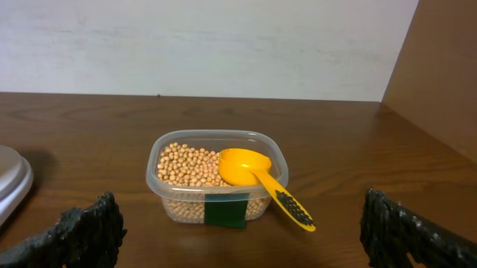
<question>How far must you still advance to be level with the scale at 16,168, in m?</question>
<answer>approximately 0.17 m</answer>
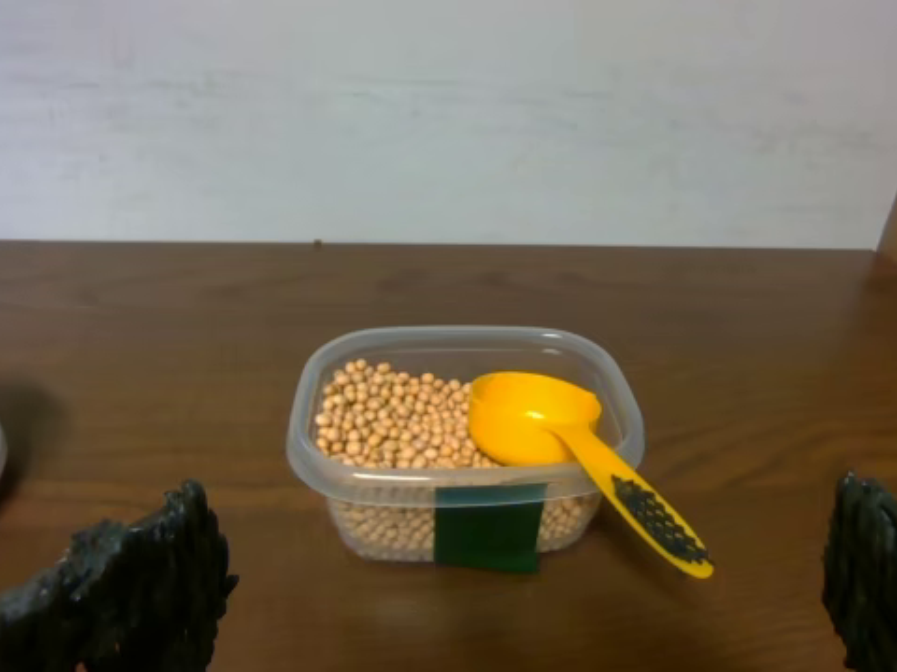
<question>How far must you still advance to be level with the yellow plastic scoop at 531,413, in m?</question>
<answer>approximately 0.17 m</answer>
